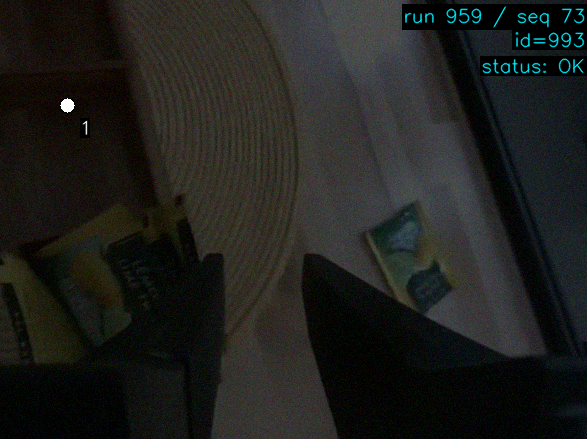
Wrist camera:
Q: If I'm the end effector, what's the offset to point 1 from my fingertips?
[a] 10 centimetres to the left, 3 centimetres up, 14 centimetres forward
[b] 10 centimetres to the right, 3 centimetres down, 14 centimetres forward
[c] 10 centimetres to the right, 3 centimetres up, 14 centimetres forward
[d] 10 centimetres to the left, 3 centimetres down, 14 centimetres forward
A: a
